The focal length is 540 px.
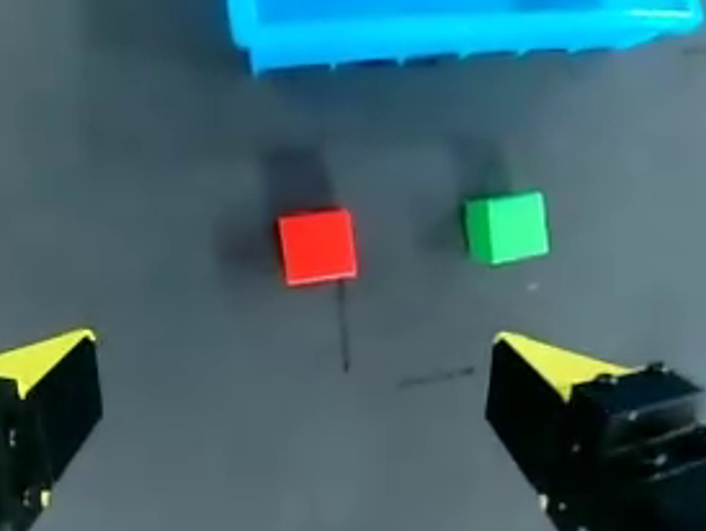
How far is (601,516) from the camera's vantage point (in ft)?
0.22

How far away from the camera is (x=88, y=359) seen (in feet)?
0.34

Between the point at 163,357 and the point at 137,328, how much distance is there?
0.061 ft

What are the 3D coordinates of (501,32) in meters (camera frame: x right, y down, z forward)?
(0.062, -0.090, 0.197)

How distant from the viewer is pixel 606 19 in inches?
7.80

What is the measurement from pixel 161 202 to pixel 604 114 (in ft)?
0.80

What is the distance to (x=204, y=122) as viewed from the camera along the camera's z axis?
244 mm

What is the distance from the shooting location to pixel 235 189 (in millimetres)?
250

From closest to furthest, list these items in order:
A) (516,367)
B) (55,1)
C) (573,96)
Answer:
1. (516,367)
2. (55,1)
3. (573,96)

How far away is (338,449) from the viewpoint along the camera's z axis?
274mm

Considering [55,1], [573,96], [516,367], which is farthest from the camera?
[573,96]

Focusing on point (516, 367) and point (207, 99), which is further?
point (207, 99)

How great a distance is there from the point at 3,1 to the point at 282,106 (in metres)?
0.16

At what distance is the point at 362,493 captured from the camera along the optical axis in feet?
0.92

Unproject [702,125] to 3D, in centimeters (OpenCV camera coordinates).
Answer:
(23.0, -7.6, 29.3)

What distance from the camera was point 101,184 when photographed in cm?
23.9

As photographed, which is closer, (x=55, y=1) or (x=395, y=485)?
(x=55, y=1)

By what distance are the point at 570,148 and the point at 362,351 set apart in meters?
0.15

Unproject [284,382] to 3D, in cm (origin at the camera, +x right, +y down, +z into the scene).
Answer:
(-3.2, 5.9, 26.5)

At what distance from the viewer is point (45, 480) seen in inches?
3.13

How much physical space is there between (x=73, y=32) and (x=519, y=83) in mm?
235

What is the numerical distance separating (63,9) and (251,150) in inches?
4.94

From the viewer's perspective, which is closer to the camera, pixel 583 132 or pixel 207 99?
pixel 207 99
